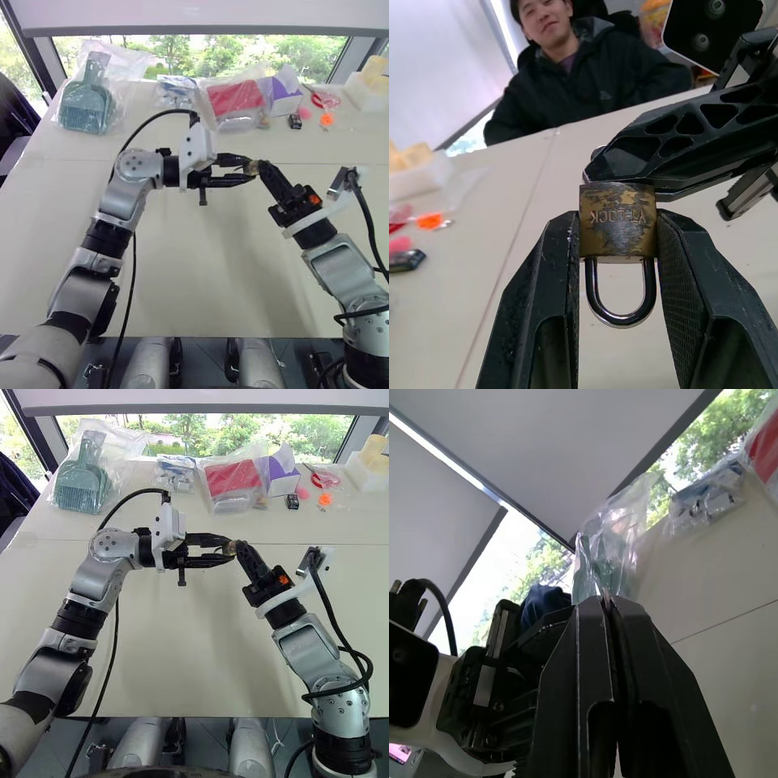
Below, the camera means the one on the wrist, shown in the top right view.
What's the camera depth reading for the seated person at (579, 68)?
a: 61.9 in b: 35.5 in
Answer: b
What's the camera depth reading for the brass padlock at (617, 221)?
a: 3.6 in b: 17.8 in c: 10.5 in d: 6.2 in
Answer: a
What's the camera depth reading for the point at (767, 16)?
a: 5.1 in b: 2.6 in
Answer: a
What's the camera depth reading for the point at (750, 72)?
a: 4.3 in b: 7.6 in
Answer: a
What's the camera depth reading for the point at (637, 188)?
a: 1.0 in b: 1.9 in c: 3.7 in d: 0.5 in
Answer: c
